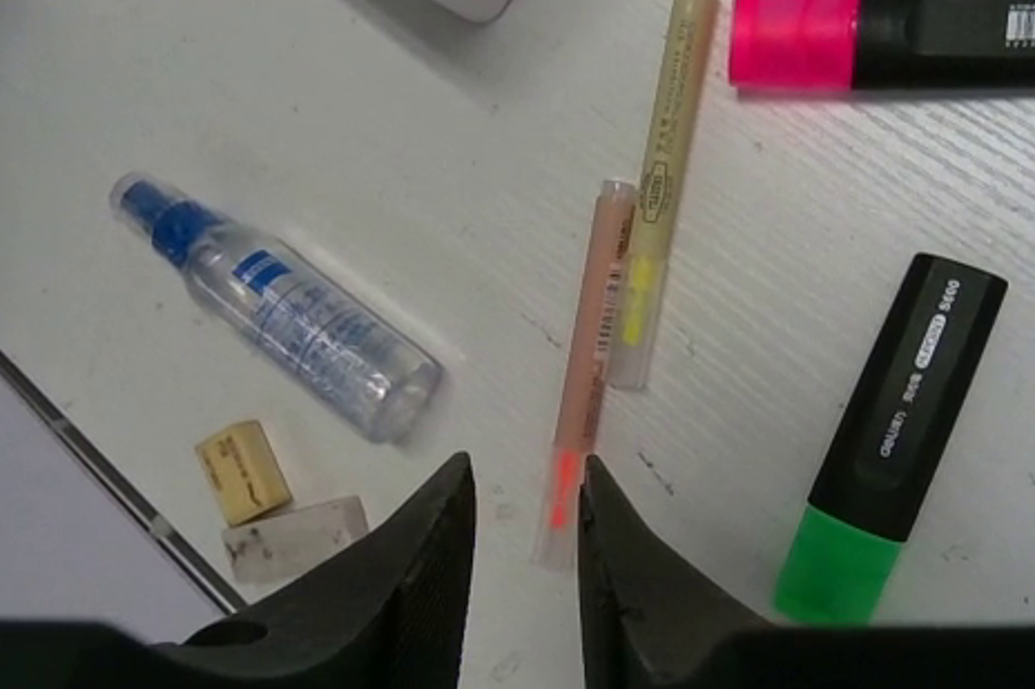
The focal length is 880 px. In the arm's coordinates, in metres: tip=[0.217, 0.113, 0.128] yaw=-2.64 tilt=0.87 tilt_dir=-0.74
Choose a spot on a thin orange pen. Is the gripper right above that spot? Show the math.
Thin orange pen: at (585, 386)
Where the gripper would land: (683, 405)
Offset right in the image ≈ -0.028 m
Offset up in the image ≈ 0.005 m
Image right, in the arm's axes = (cos(yaw), sin(yaw)) = (cos(-2.64), sin(-2.64)) = (-0.877, -0.481)
Image up, in the arm's axes = (-sin(yaw), cos(yaw)) = (0.481, -0.877)
Move = offset right × image right + offset up × image up = -0.028 × (-0.877, -0.481) + 0.005 × (0.481, -0.877) = (0.027, 0.009) m
Target = tip + move = (0.217, 0.113) + (0.027, 0.009) = (0.244, 0.122) m
Length of the move = √(0.027² + 0.009²) = 0.028 m
Lined up (within 0.02 m)? 0.028 ≥ 0.02, so no
